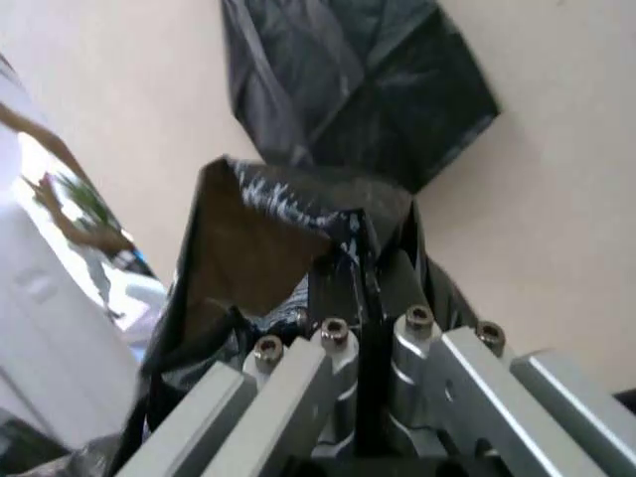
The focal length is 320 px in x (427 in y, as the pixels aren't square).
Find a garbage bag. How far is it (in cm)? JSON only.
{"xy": [372, 86], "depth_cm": 36.0}
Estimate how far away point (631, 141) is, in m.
0.345
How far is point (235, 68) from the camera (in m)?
0.470
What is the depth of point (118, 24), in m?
0.544
